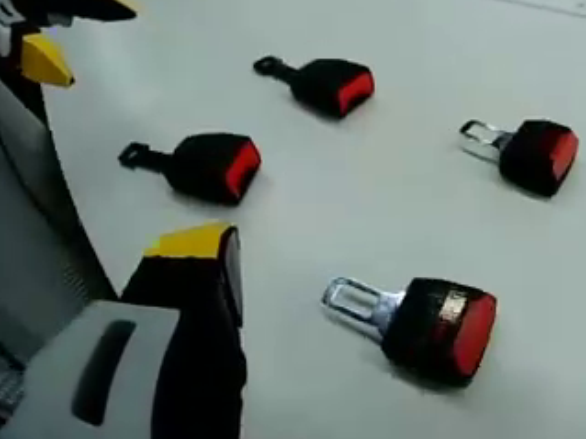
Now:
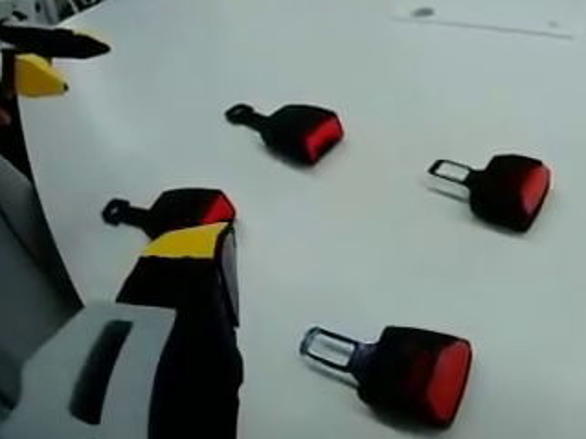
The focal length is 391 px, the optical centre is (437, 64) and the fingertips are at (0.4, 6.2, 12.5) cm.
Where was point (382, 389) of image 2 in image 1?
[405, 345]
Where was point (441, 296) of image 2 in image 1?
[466, 254]
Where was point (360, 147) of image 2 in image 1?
[390, 105]
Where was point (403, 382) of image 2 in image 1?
[427, 337]
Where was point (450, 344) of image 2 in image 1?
[476, 298]
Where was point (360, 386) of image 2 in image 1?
[384, 340]
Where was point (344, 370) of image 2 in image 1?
[368, 322]
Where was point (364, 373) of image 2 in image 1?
[388, 327]
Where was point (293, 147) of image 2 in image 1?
[322, 101]
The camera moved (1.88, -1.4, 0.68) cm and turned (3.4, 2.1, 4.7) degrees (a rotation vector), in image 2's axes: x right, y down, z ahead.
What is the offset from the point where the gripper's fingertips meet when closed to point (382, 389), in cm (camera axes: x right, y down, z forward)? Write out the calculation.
Same point in image 1: (405, 345)
Lens distortion: too large to triangulate
Depth by eye ~ 13.8 cm
Right of the camera ~ -2.7 cm
Down from the camera ~ 15.7 cm
Offset = (right, down, depth) - fingertips = (-2.7, 15.7, 13.8) - (0.4, 6.2, 12.5) = (-3.1, 9.5, 1.3) cm
If I closed now, would that point be between the fingertips? no
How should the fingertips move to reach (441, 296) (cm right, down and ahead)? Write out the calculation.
Same point in image 1: (466, 254)
Lens distortion: too large to triangulate
Depth by eye ~ 21.6 cm
Right of the camera ~ 0.3 cm
Down from the camera ~ 14.7 cm
Offset = (right, down, depth) - fingertips = (0.3, 14.7, 21.6) - (0.4, 6.2, 12.5) = (-0.1, 8.5, 9.1) cm
If I closed now, would that point be between the fingertips? no
